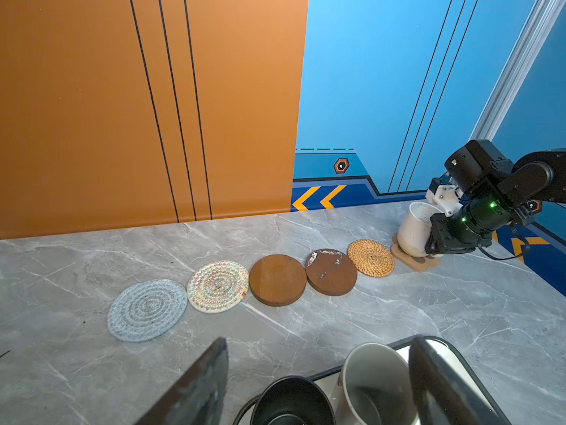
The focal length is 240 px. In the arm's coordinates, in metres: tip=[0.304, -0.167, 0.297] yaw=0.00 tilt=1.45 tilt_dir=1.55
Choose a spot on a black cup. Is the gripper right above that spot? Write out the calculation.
Black cup: at (293, 409)
Where the gripper would land: below the picture
Gap right in the picture: about 0.015 m
Gap up in the picture: about 0.073 m
Picture right, in the arm's axes = (cos(yaw), sin(yaw)) = (cos(0.00), sin(0.00)) = (1.000, 0.000)
Picture up, in the arm's axes = (-sin(yaw), cos(yaw)) = (0.000, 1.000)
Move = gap right * picture right + gap up * picture up = 0.015 * (1.000, 0.000) + 0.073 * (0.000, 1.000) = (0.015, 0.073) m
Goal = tip + move = (0.304, -0.167) + (0.015, 0.073) = (0.319, -0.094) m
Length of the move = sqrt(0.015^2 + 0.073^2) = 0.075 m
Lined up (within 0.02 m)? 0.075 >= 0.02, so no
